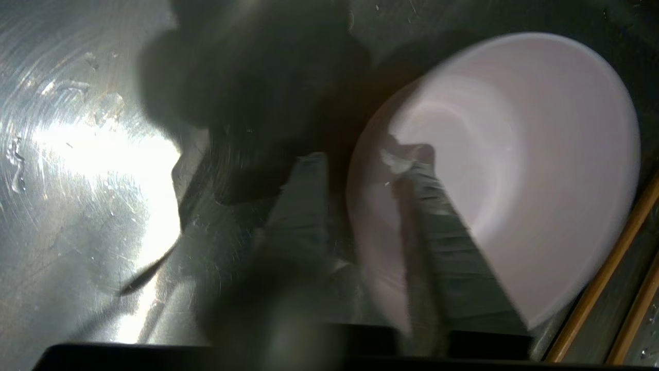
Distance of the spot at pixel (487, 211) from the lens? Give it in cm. 18.1 cm
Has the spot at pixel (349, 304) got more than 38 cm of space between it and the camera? No
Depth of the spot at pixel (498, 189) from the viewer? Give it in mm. 180 mm
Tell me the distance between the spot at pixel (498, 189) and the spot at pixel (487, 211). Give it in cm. 1.3 cm
